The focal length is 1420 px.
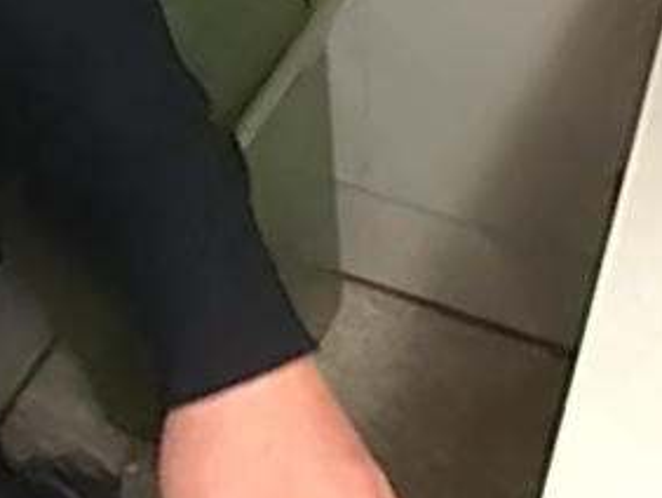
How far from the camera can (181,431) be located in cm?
43.6

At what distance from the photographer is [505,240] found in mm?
1471

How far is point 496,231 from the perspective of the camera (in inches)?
57.79

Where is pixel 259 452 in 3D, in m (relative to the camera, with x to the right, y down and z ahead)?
(-0.021, 0.059, 0.425)

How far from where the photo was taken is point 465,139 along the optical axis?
139.3 centimetres

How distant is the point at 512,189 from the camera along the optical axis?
1.401m

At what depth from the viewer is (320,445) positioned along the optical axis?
430mm

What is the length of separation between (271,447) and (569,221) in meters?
0.986

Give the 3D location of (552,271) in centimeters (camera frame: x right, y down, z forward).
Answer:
(22.7, 2.2, 145.9)

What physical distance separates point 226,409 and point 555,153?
3.032 feet

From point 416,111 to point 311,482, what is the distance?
1008 mm

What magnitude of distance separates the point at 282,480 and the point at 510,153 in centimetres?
97.1

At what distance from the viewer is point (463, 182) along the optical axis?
1.443 m

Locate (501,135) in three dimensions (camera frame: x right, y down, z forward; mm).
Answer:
(163, -109, 1350)

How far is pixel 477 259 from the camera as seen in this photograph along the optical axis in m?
1.522

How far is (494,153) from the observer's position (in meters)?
1.378
